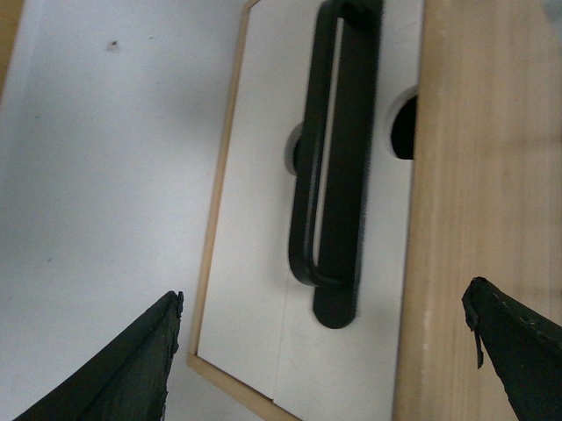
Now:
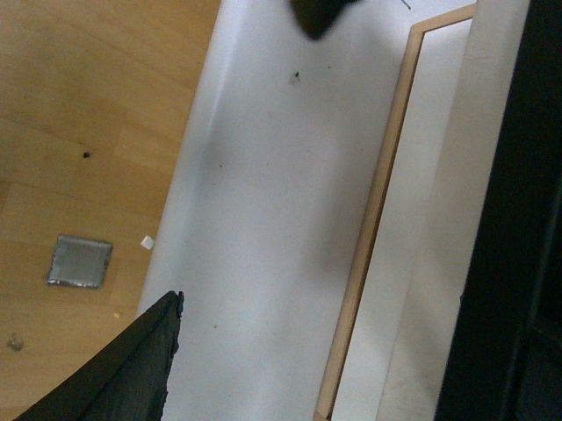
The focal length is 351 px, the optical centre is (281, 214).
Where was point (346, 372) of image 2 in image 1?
[201, 304]
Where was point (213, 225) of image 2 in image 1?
[36, 168]
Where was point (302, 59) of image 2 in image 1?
[119, 29]
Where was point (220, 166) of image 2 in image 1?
[37, 117]
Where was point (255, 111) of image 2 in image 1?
[71, 72]
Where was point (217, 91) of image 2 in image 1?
[25, 53]
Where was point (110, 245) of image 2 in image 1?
hidden
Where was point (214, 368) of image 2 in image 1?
[54, 300]
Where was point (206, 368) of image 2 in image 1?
[44, 300]
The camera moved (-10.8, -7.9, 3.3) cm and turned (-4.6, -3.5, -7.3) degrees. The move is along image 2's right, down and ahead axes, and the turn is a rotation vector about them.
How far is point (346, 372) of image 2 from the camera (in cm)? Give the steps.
Same point in image 1: (201, 304)
Lens distortion: small
With the camera's turn undone = (201, 304) rotated by (4.6, 3.5, 7.3) degrees = (216, 264)
Parallax in x = 216 − 346 = -130 px
Pixels from centre = 216 − 281 = -65 px
Depth = (focal length × move right − pixels from centre × move ahead) / parallax = (351 × (-10.8) − (-65) × 3.3) / (-130) = (-3790.8 − (-214.5)) / (-130) = -3576.3 / (-130) = 27.5 cm
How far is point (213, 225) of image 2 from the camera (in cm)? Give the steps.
Same point in image 1: (36, 168)
Lens distortion: small
With the camera's turn undone = (36, 168) rotated by (4.6, 3.5, 7.3) degrees = (72, 112)
Parallax in x = 72 − 213 = -141 px
Pixels from centre = 72 − 281 = -209 px
Depth = (focal length × move right − pixels from centre × move ahead) / parallax = (351 × (-10.8) − (-209) × 3.3) / (-141) = (-3790.8 − (-689.7)) / (-141) = -3101.1 / (-141) = 22.0 cm
